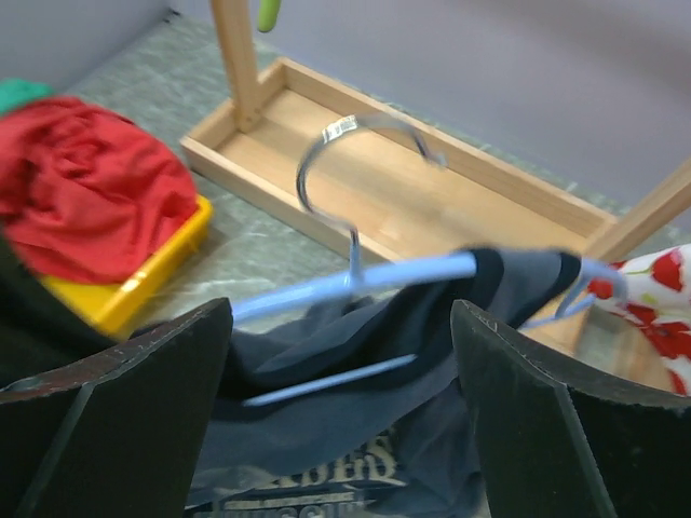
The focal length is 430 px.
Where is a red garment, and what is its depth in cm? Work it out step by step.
Position in the image: (97, 193)
Endpoints: (98, 106), (98, 283)
Apparent span = 283 − 106 = 177 px
Real span ≈ 22.6 cm
Depth = focal length × real span ÷ apparent span = 430 × 22.6 ÷ 177 = 54.9 cm
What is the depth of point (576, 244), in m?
0.608
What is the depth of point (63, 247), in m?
0.495
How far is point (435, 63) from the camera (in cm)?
64.6
